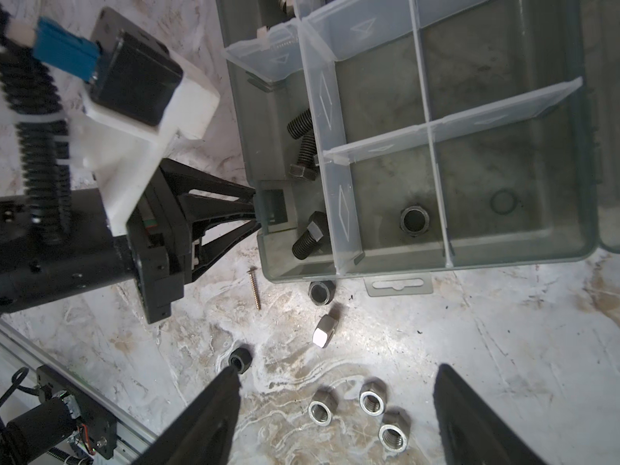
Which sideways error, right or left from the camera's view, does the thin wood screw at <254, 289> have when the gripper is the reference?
left

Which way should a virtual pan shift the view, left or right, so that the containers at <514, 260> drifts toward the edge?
left

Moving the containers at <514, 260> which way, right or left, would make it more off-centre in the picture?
right

